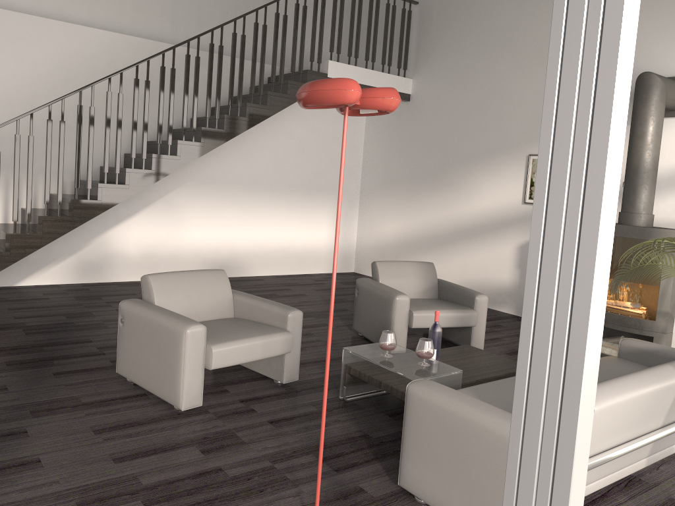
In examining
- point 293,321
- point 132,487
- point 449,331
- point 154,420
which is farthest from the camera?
point 449,331

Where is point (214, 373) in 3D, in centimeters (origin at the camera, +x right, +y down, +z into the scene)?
(-88, 103, 418)

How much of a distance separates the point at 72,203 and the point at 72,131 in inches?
50.3

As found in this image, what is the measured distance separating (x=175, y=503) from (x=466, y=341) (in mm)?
3294

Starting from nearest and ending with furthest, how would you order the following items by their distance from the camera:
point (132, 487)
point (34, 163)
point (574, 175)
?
point (574, 175) → point (132, 487) → point (34, 163)

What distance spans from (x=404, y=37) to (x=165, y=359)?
6591mm

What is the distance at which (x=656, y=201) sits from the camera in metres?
5.73

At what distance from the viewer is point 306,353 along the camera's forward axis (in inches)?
190

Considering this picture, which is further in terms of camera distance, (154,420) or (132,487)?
(154,420)

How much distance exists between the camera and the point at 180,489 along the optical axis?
8.61 feet

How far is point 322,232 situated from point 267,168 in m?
1.39

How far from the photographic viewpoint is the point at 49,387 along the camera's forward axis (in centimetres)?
370

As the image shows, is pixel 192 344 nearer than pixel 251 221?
Yes

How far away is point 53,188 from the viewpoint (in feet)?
22.0

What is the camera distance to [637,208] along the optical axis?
5.24 m

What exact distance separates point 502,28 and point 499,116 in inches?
42.9

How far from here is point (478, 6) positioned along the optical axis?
7515 mm

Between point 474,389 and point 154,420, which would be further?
point 154,420

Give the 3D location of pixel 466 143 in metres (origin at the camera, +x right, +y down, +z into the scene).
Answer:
(1.69, -1.14, 7.66)

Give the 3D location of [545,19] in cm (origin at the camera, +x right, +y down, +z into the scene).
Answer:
(240, -243, 674)

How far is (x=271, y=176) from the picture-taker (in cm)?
840

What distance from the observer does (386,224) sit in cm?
889

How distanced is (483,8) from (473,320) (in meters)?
4.38
